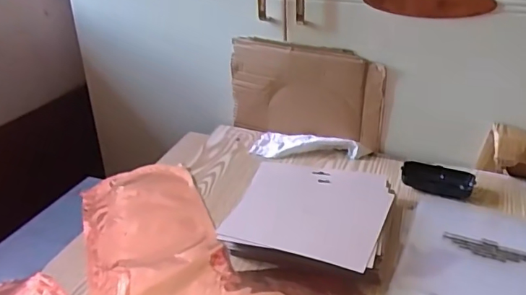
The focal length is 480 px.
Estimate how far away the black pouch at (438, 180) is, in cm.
74.5
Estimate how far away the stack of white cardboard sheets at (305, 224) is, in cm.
64.6
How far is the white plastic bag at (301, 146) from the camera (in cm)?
83.9
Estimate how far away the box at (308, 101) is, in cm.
84.2
